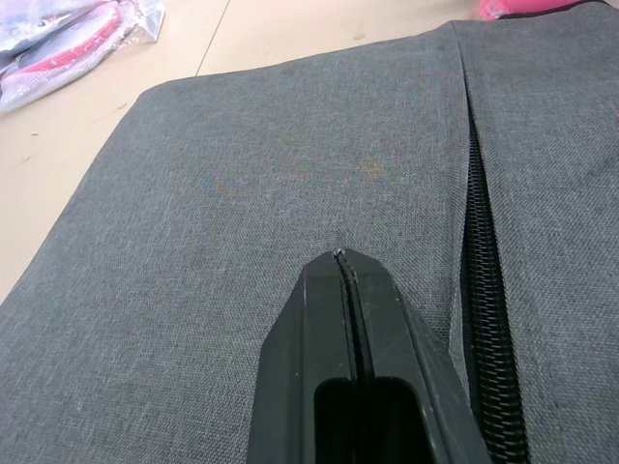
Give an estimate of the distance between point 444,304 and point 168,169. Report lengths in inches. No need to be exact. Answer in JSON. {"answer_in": 5}
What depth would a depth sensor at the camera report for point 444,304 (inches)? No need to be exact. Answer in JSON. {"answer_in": 3}
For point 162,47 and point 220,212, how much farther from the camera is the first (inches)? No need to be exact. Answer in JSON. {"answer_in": 11}
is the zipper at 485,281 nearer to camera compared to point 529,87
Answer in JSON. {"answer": true}
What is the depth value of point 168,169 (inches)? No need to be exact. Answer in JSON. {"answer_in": 6}
